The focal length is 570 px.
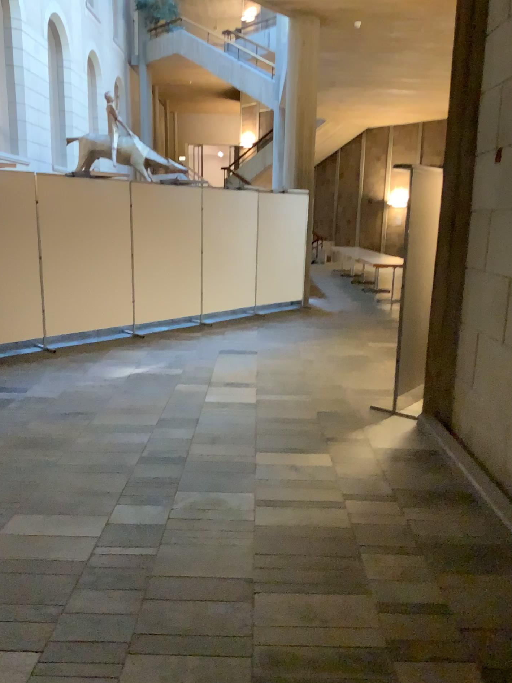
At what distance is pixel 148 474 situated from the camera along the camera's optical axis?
3495 millimetres

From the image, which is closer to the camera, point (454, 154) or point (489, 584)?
point (489, 584)

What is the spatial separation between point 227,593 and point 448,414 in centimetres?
251

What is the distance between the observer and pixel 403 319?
4689 mm

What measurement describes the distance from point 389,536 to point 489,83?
2905 mm

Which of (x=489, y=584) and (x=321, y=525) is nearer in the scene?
(x=489, y=584)

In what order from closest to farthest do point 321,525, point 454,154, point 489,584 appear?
point 489,584
point 321,525
point 454,154

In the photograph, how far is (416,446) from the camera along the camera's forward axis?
13.1 feet

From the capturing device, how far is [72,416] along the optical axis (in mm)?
4274

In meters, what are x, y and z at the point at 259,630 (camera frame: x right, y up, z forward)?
(0.01, -1.10, 2.20)

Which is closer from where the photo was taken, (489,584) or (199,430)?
(489,584)

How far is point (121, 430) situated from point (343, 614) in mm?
2272

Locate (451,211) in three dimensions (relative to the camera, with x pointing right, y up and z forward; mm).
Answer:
(1391, 926, 4070)

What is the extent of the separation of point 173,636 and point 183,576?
14.8 inches

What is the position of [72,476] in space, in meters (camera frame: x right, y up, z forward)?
(-1.09, -0.80, 3.43)

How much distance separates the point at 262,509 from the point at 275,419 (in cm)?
131

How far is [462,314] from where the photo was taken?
4150 millimetres

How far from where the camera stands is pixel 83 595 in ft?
7.79

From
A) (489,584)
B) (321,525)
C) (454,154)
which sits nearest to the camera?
(489,584)

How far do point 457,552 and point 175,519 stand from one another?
4.58 feet

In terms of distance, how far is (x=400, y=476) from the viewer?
3537mm

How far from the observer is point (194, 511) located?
308cm

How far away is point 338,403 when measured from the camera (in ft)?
15.5
